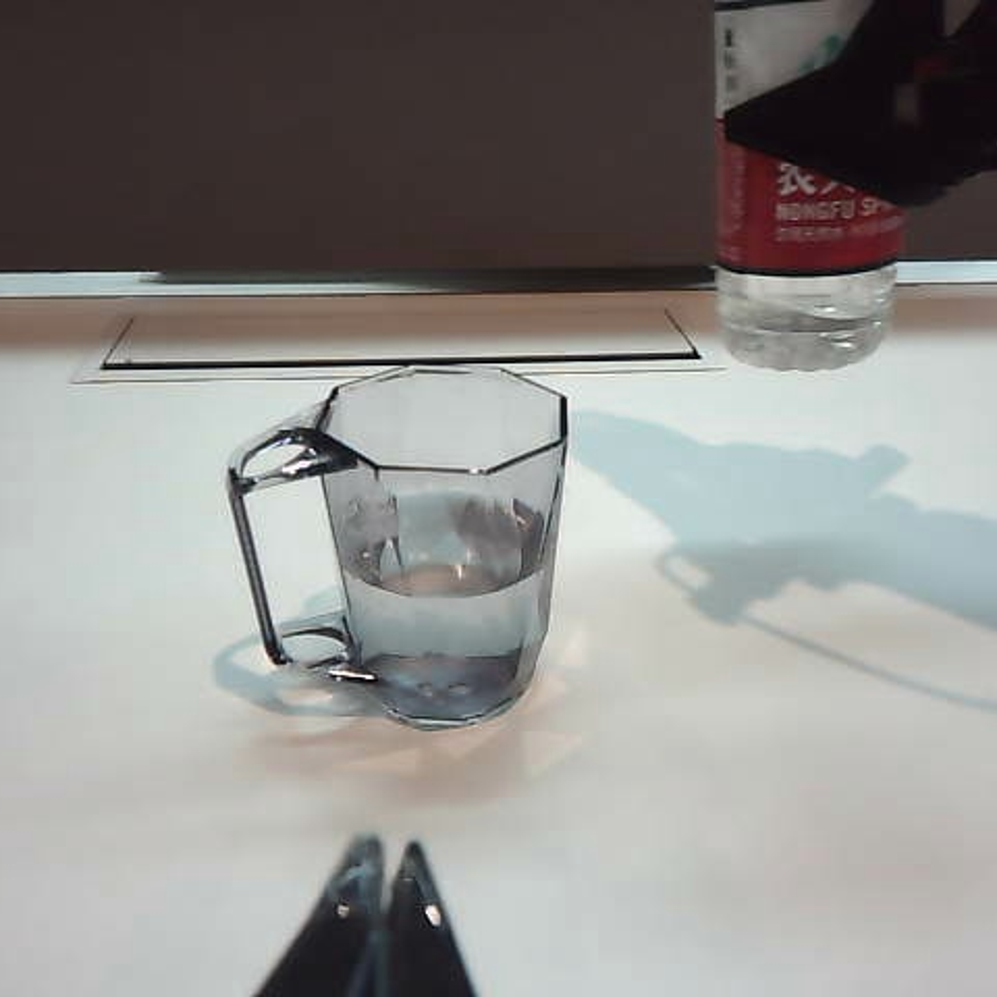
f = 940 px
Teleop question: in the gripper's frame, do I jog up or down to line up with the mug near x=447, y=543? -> The gripper should go down.
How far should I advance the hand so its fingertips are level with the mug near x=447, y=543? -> Still 17.3 cm.
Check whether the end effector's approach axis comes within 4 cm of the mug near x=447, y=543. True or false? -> false
